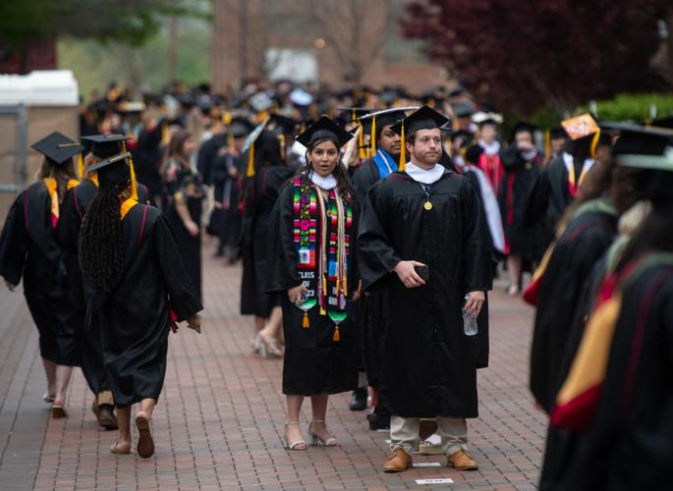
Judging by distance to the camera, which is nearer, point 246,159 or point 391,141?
point 391,141

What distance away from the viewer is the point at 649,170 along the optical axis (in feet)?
27.3

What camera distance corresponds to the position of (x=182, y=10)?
186ft

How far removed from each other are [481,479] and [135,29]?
41589 millimetres

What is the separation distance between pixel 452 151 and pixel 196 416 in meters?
17.1

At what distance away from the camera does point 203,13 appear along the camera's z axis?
62.0 metres

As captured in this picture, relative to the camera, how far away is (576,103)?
1804 inches

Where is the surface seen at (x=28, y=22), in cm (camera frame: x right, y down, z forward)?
(-500, -362, 4491)

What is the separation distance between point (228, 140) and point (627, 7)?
6359mm

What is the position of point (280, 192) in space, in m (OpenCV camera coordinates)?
(-0.35, -0.33, 17.20)

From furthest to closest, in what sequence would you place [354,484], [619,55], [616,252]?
[619,55]
[354,484]
[616,252]

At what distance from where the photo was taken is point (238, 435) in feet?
59.6

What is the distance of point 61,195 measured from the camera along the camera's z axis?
19.5 m

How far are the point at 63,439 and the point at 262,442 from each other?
1.39m

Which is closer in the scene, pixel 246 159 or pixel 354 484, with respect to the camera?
pixel 354 484

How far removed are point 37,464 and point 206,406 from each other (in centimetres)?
385

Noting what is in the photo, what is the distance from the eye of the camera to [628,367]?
8086 mm

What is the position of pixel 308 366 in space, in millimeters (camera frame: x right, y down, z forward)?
(-166, 732, 16719)

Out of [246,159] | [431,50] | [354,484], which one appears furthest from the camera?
[431,50]

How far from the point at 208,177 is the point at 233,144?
2884 mm

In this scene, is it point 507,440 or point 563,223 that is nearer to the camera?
point 563,223

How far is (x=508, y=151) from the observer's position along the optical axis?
33.4 meters

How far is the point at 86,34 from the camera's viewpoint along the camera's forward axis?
5359 cm
